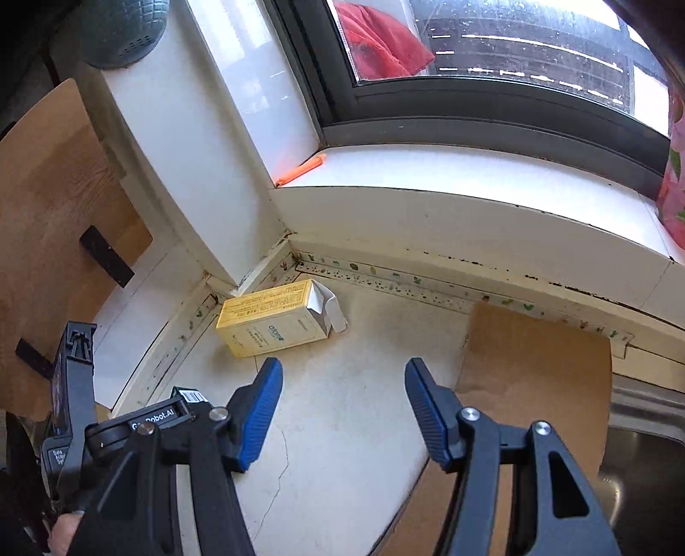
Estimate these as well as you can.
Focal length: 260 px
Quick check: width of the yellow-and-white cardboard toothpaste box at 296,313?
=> approximately 6.3 centimetres
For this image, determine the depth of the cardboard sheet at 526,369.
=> approximately 17.9 centimetres
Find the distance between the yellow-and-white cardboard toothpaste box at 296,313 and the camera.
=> approximately 23.8 centimetres
